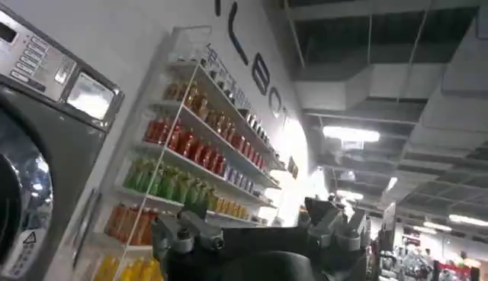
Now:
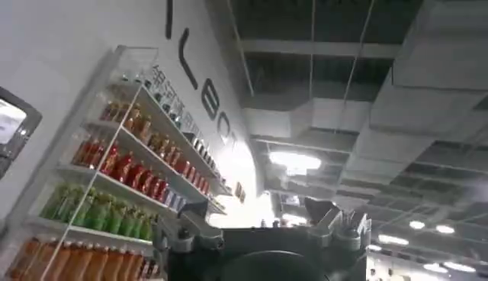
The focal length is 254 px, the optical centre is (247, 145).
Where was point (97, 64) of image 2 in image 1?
[157, 47]
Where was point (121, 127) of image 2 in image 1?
[182, 106]
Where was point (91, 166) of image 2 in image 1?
[160, 142]
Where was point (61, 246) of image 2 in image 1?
[142, 211]
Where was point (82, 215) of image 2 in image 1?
[156, 186]
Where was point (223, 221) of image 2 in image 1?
[277, 196]
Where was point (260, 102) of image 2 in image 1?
[312, 74]
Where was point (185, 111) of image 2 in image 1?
[237, 88]
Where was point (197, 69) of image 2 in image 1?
[247, 44]
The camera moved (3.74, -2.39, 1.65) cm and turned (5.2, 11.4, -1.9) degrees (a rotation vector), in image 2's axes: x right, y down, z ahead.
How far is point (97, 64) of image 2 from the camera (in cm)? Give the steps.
Same point in image 1: (157, 47)
Lens distortion: small
Corrected for the turn = (157, 47) rotated by (-5.2, -11.4, 1.9) degrees = (102, 61)
Shift in x = 102 - 97 = 5 px, too small to triangulate
Estimated depth ≈ 178.5 cm
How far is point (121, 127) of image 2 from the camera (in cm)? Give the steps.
Same point in image 1: (182, 106)
Lens distortion: small
Corrected for the turn = (182, 106) rotated by (-5.2, -11.4, 1.9) degrees = (127, 124)
Shift in x = 127 - 121 = 6 px, too small to triangulate
Estimated depth ≈ 162.4 cm
